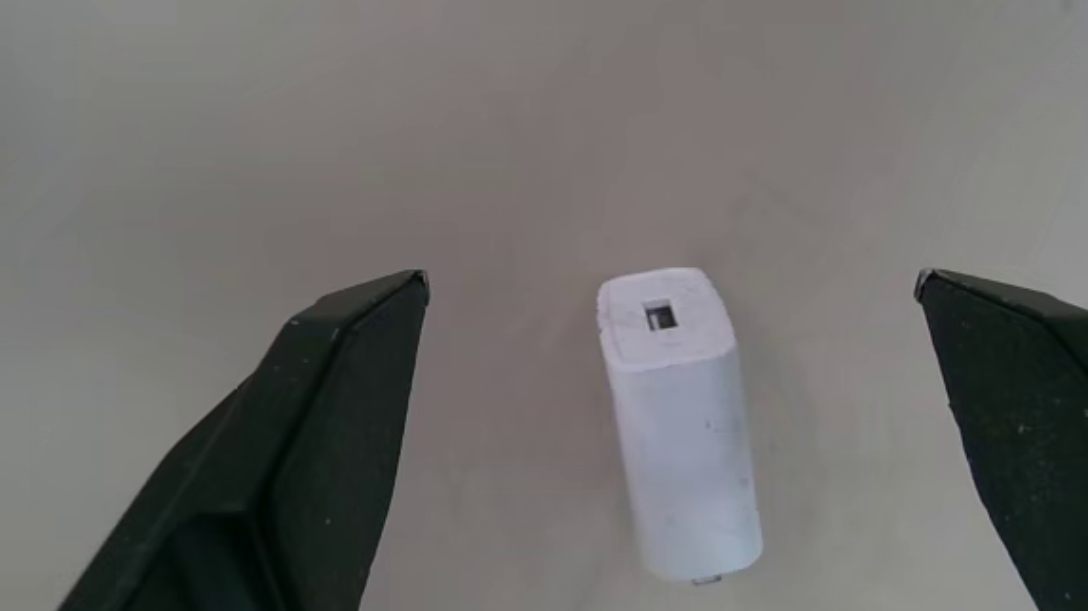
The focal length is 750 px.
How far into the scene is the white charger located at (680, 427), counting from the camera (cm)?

About 12.5 centimetres.

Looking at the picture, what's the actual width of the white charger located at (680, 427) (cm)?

About 2.2 centimetres.

